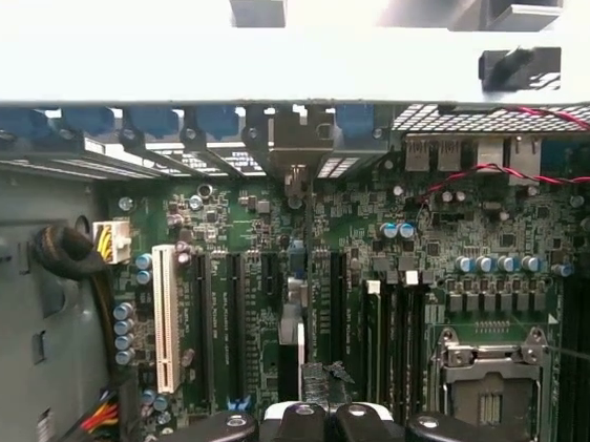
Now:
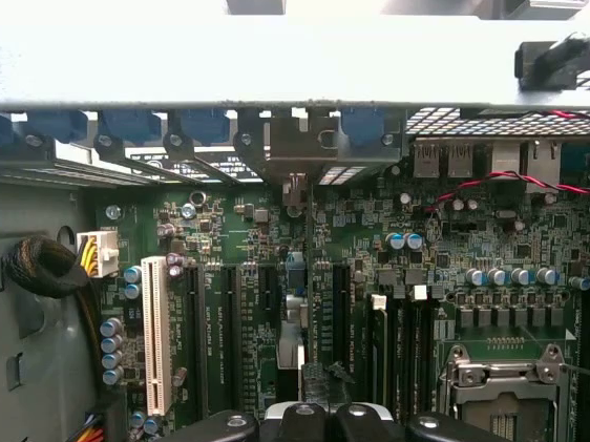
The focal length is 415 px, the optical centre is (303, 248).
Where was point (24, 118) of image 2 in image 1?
[58, 114]
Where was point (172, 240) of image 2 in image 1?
[181, 230]
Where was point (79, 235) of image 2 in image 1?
[95, 224]
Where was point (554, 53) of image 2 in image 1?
[509, 59]
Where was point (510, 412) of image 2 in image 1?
[496, 391]
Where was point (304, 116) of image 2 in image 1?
[304, 112]
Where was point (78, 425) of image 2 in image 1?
[94, 401]
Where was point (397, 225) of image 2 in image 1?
[390, 215]
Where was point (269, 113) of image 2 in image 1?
[273, 110]
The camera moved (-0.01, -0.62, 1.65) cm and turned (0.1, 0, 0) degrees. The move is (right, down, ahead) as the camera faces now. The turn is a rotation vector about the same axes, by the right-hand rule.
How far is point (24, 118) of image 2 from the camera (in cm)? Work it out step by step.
Same point in image 1: (58, 114)
Lens distortion: small
With the camera's turn undone = (58, 114) rotated by (-0.1, 0, 0) degrees = (58, 115)
Disparity in x = 58 − 24 = 34 px
Pixels from centre = 58 − 303 = -245 px
Depth = (focal length × move right − pixels from centre × move ahead) / disparity = (415 × (-0.01) − (-245) × 1.65) / 34 = (-4.15 − (-404.25)) / 34 = 400.1 / 34 = 11.8 cm
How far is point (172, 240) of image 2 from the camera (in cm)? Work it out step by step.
Same point in image 1: (181, 230)
Lens distortion: small
With the camera's turn undone = (181, 230) rotated by (-0.1, 0, 0) degrees = (181, 231)
Disparity in x = 181 − 172 = 9 px, too small to triangulate
Depth ≈ 22.9 cm
